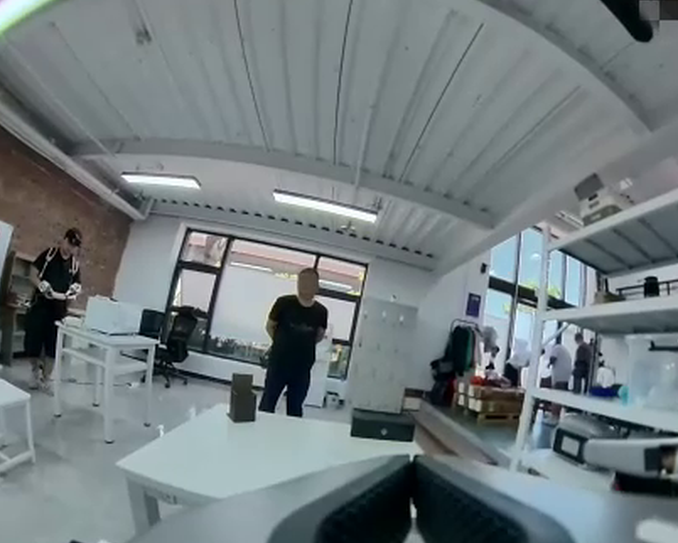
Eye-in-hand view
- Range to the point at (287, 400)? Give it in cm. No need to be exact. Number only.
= 208
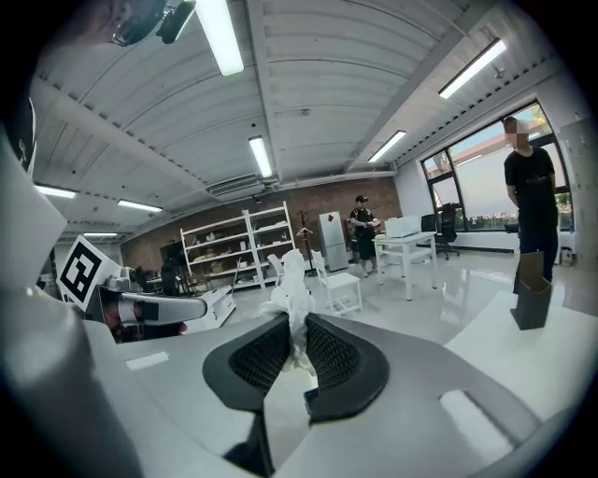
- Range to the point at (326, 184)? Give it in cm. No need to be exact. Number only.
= 408
